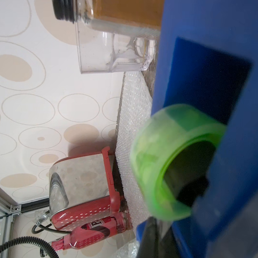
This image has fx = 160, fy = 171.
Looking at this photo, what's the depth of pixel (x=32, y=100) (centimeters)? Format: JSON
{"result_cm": 43.3}
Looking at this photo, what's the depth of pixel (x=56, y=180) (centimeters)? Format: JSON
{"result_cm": 49.3}
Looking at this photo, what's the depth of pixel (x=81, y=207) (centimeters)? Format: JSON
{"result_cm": 45.4}
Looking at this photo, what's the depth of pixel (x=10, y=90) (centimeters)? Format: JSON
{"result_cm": 40.4}
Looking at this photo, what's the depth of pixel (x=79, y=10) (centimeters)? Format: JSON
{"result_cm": 13.4}
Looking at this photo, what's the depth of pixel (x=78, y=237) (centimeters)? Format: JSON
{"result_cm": 45.6}
